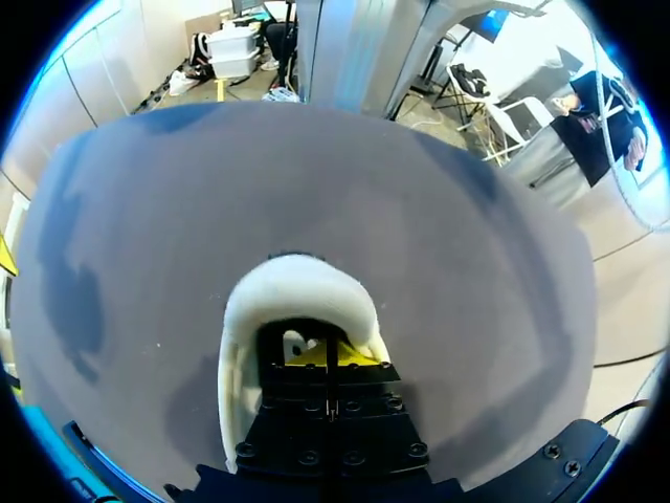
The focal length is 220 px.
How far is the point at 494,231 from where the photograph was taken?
0.749 feet

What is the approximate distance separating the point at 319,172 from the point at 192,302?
0.559 feet

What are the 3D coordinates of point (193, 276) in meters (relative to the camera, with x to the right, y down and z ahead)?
(-0.120, 0.017, 0.162)

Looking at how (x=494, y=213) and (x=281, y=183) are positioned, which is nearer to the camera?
(x=281, y=183)

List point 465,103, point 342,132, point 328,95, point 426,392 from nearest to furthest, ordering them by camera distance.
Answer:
point 426,392 < point 342,132 < point 328,95 < point 465,103

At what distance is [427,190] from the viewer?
0.226 meters

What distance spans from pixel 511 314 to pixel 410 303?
0.495 feet

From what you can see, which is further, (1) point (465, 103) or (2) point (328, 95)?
(1) point (465, 103)

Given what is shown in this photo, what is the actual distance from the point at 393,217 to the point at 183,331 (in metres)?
0.217

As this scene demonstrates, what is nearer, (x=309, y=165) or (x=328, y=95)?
(x=309, y=165)

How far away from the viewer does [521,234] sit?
0.786 feet

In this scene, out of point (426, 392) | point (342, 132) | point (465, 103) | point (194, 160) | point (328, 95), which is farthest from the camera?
point (465, 103)

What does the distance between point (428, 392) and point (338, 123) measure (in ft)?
1.017

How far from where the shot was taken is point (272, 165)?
0.206 m

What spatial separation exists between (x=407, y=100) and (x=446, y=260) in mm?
2012

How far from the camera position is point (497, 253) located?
219mm

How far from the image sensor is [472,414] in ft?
0.511

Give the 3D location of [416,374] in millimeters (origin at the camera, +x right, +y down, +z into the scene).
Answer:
(72, 104, 165)

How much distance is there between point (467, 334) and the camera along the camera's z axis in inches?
7.18

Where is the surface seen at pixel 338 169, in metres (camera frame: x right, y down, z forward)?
(0.005, -0.089, 0.215)

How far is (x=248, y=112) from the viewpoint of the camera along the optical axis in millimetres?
229

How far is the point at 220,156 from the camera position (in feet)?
0.662

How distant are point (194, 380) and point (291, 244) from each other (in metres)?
0.147
